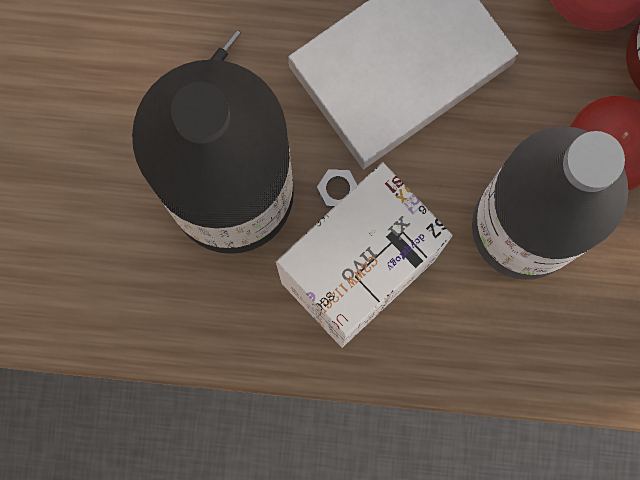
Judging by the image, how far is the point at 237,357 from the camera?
1.16m

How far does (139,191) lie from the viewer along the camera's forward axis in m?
1.18

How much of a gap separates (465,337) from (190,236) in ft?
0.67

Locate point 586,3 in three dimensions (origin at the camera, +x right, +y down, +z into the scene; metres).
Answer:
(0.181, -0.160, 1.128)

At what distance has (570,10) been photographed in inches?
44.87

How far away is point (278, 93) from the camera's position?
3.878 feet

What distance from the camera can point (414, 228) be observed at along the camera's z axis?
39.56 inches

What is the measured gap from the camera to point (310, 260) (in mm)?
1003

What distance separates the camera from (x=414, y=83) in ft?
3.76

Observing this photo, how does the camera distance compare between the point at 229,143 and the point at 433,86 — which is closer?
the point at 229,143

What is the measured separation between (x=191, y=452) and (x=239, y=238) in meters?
0.86

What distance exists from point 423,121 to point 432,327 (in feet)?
0.47

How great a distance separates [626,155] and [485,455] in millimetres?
845

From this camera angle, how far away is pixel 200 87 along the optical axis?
2.843 feet

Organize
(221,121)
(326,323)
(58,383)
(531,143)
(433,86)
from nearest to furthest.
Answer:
(221,121) < (531,143) < (326,323) < (433,86) < (58,383)

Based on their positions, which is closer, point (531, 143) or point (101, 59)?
point (531, 143)

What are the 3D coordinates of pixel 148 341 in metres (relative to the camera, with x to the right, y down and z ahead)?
(-0.120, 0.071, 1.163)
